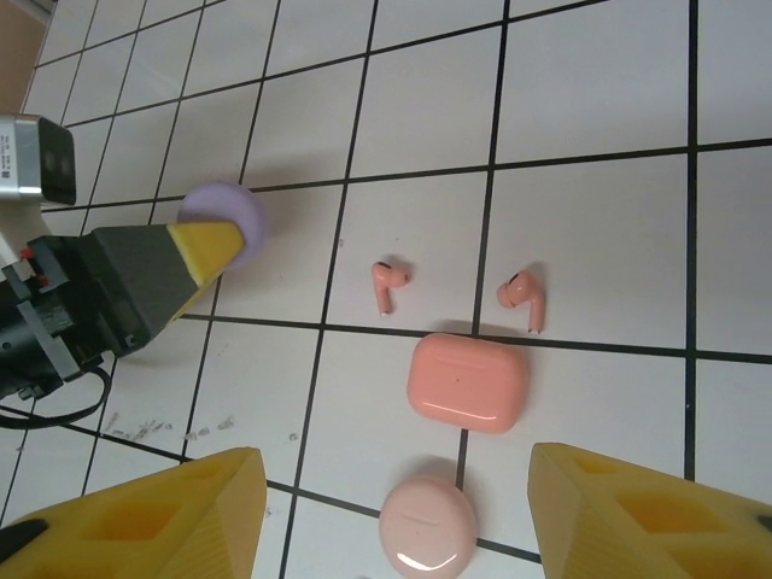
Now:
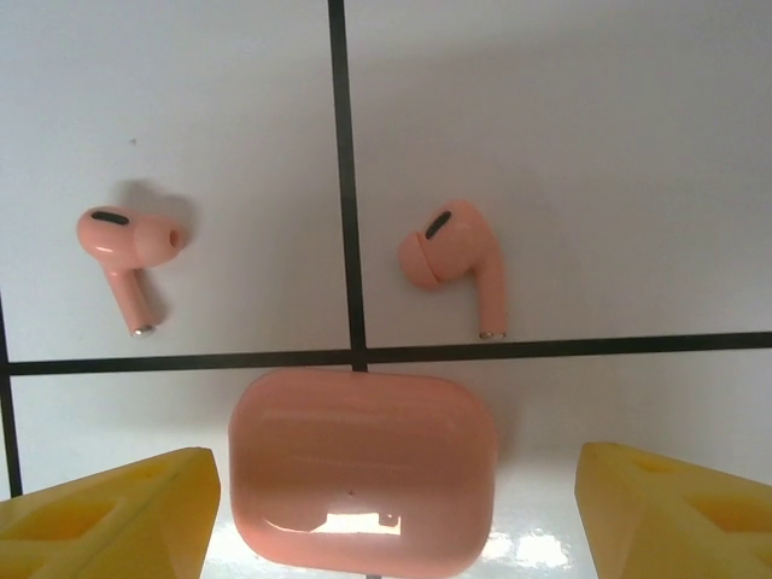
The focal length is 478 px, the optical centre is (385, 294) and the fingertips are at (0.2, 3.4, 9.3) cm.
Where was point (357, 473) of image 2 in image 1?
[462, 381]
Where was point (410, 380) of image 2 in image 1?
[492, 343]
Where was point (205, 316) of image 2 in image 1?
[411, 312]
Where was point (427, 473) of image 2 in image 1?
[493, 383]
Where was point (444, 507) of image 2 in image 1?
[499, 400]
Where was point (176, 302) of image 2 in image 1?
[400, 304]
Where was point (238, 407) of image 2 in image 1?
[416, 346]
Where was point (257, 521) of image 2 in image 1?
[417, 398]
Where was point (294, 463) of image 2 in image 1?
[436, 373]
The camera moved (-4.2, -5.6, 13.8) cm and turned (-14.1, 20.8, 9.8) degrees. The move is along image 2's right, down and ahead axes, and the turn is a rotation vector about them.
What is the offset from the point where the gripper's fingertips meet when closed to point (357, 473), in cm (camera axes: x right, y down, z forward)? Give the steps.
Match in image 1: (462, 381)
Lens distortion: small
Corrected for the turn = (462, 381) rotated by (14.1, -20.8, -9.8) degrees = (290, 263)
Disparity in y = 263 − 473 = -210 px
Pixels from centre = 263 − 294 = -31 px
Depth = (focal length × move down − pixels from centre × move ahead) ÷ disparity = (478 × (-5.6) − (-31) × 13.8) ÷ (-210) = (-2676.8 − (-427.8)) ÷ (-210) = -2249 ÷ (-210) = 10.7 cm
Right of the camera = (x − centre x) × depth ÷ focal length = (357 − 385) × 10.7 ÷ 478 = -0.6 cm
Down from the camera = (y − centre y) × depth ÷ focal length = (473 − 294) × 10.7 ÷ 478 = 4.0 cm
Offset = (right, down, depth) − fingertips = (-0.6, 4.0, 10.7) − (0.2, 3.4, 9.3) = (-0.8, 0.6, 1.4) cm
Would the fingertips close on that exact spot? maybe
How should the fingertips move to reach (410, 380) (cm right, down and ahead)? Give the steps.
Match in image 1: (492, 343)
Lens distortion: small
Corrected for the turn = (492, 343) rotated by (14.1, -20.8, -9.8) degrees = (313, 220)
Disparity in y = 220 − 380 = -160 px
Pixels from centre = 220 − 294 = -74 px
Depth = (focal length × move down − pixels from centre × move ahead) ÷ disparity = (478 × (-5.6) − (-74) × 13.8) ÷ (-160) = (-2676.8 − (-1021.2)) ÷ (-160) = -1655.6 ÷ (-160) = 10.3 cm
Right of the camera = (x − centre x) × depth ÷ focal length = (410 − 385) × 10.3 ÷ 478 = 0.5 cm
Down from the camera = (y − centre y) × depth ÷ focal length = (380 − 294) × 10.3 ÷ 478 = 1.9 cm
Offset = (right, down, depth) − fingertips = (0.5, 1.9, 10.3) − (0.2, 3.4, 9.3) = (0.3, -1.5, 1.0) cm
Would the fingertips close on that exact spot? no
